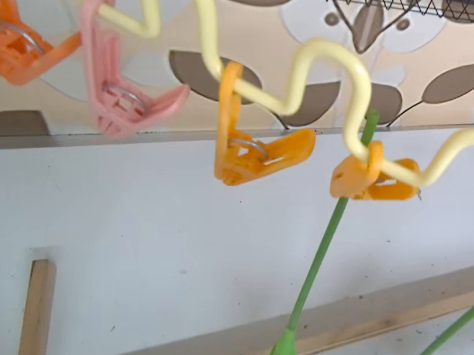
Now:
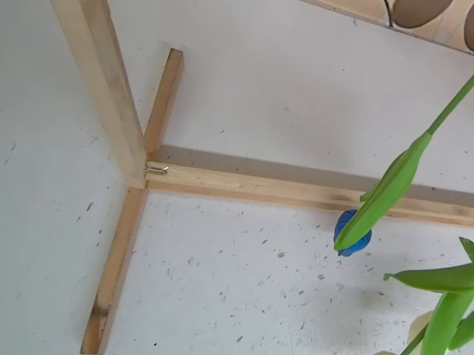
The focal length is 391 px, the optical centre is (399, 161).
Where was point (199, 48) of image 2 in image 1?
[70, 241]
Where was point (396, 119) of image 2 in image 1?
[308, 235]
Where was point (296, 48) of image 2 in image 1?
[183, 198]
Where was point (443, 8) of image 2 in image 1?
[332, 100]
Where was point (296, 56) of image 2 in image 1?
[184, 206]
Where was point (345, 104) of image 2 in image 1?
[248, 240]
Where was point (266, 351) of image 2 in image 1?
out of view
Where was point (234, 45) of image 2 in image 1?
[111, 221]
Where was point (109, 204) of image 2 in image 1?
out of view
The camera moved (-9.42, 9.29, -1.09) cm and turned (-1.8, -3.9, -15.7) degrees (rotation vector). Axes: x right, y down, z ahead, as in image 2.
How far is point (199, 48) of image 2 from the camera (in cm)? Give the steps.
In image 1: (70, 241)
Lens distortion: small, but non-square pixels can throw off triangulation
Depth ≈ 44.5 cm
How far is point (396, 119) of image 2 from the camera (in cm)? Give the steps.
In image 1: (308, 235)
Lens distortion: small, but non-square pixels can throw off triangulation
Depth ≈ 51.0 cm
